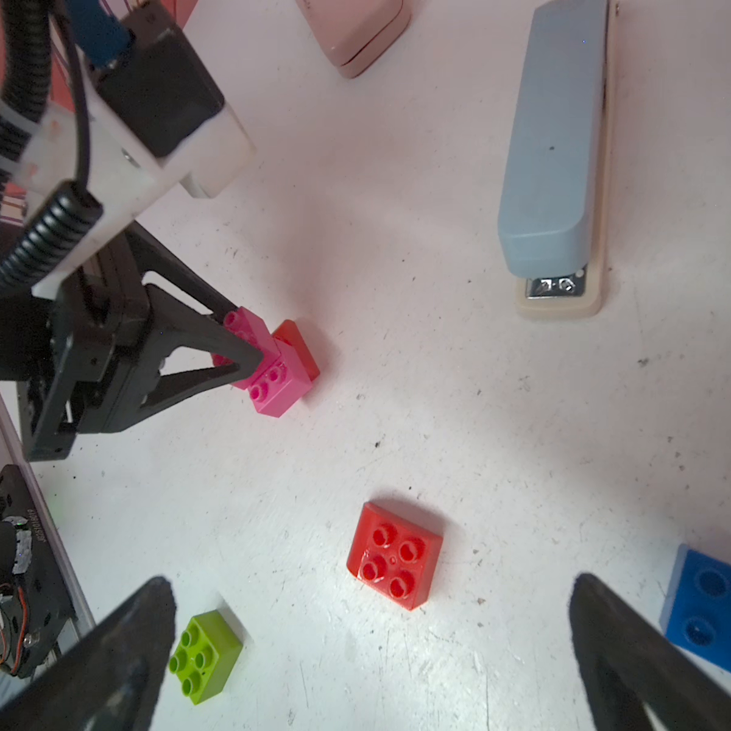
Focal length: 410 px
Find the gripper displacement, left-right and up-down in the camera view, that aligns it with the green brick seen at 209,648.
That's 10.2 centimetres to the left and 16.4 centimetres down.

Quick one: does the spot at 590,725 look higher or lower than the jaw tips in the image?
The spot at 590,725 is lower in the image.

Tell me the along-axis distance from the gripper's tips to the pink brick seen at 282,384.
The pink brick seen at 282,384 is 15.7 centimetres ahead.

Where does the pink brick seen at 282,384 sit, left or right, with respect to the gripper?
Pretty sure it's left.

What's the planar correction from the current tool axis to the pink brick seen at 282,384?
To center the pink brick seen at 282,384 on the tool axis, the gripper moves 6.0 centimetres to the left and 3.5 centimetres down.

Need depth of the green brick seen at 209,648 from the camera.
24.6 centimetres.

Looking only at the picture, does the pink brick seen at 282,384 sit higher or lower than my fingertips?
The pink brick seen at 282,384 is higher in the picture.

